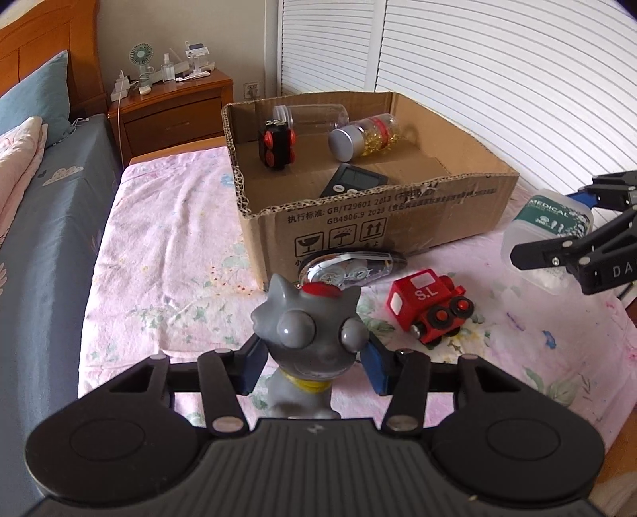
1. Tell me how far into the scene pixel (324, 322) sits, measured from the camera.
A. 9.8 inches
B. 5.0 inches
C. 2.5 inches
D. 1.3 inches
B
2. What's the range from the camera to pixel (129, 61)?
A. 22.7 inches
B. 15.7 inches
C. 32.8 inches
C
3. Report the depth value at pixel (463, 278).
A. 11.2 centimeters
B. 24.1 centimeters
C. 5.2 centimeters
B
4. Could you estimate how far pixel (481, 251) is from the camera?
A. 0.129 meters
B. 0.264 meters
B
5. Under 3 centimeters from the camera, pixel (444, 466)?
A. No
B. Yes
A
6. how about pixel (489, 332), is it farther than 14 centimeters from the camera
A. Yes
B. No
A
